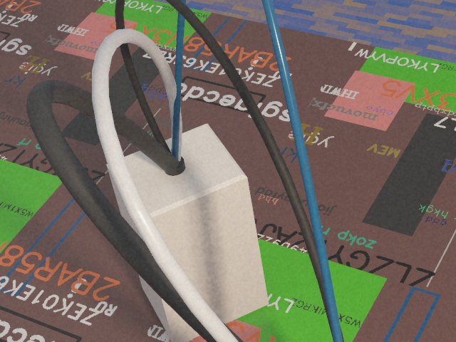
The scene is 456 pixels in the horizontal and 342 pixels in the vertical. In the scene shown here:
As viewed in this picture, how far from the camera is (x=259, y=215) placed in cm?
75.3

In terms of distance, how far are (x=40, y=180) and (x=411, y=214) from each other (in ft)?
0.933

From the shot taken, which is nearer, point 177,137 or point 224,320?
point 177,137

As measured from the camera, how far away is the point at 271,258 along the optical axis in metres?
0.721

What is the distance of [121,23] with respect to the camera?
0.560 metres

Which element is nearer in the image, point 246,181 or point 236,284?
point 246,181

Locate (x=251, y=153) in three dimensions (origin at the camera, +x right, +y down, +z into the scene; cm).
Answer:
(1.8, -1.3, 80.2)

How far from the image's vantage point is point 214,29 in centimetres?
92.7

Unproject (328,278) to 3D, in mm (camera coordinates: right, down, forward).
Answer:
(40, 43, 425)

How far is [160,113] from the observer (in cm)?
85.2

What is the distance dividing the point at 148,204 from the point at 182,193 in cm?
2.0

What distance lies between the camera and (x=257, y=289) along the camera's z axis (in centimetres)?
67.6

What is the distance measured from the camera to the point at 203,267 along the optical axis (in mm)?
642

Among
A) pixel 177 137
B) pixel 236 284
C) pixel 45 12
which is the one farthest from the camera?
pixel 45 12

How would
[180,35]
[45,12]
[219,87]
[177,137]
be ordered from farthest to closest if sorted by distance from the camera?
[45,12]
[219,87]
[177,137]
[180,35]

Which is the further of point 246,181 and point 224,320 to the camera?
point 224,320

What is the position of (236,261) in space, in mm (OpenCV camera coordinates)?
(6, 56, 651)

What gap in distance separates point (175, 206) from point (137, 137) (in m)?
0.055

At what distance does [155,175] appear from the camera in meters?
0.621

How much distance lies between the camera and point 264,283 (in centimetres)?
67.6

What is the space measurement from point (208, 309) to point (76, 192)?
0.072 metres

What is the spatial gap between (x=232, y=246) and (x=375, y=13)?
178.7 cm

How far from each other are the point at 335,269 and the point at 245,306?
0.227 feet
